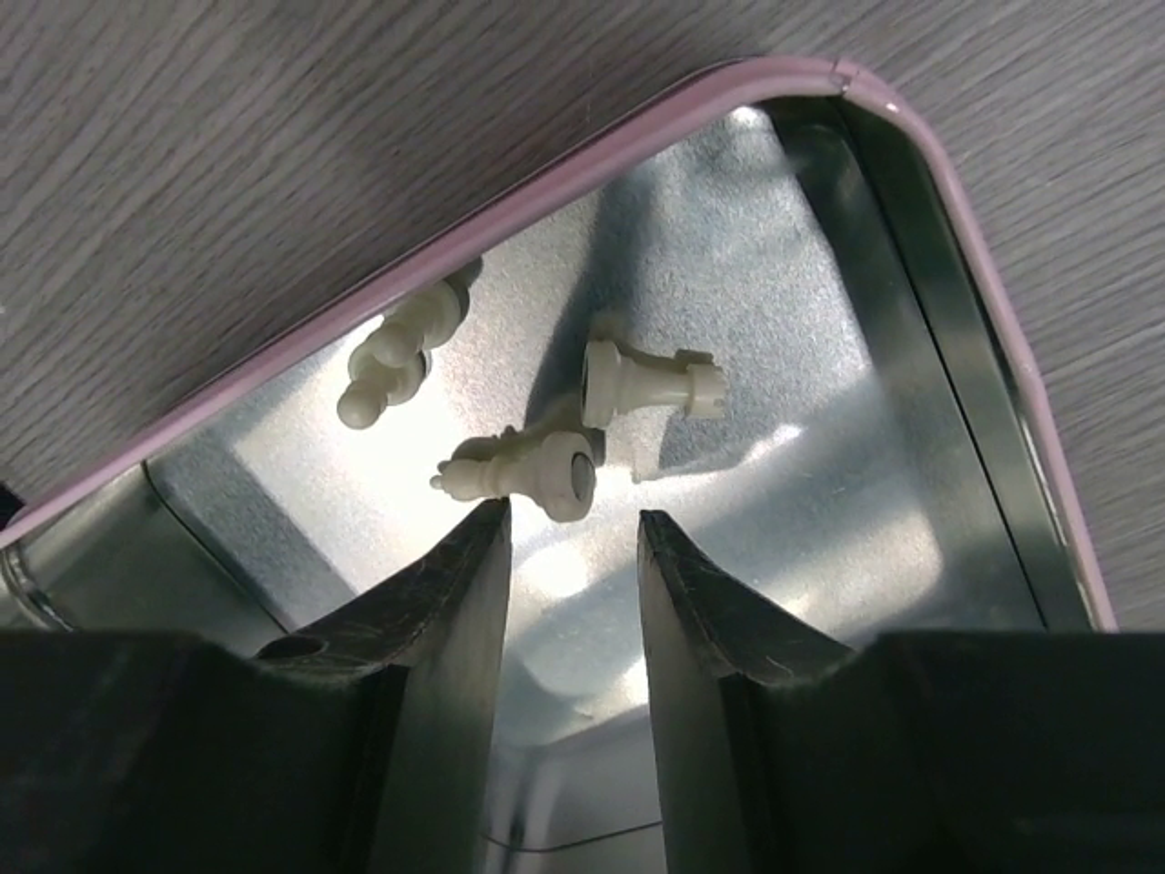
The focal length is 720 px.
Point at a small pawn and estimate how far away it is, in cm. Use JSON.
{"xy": [625, 381], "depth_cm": 14.0}
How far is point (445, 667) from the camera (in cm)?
8.3
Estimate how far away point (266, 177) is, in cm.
14.5
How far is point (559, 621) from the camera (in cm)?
18.9
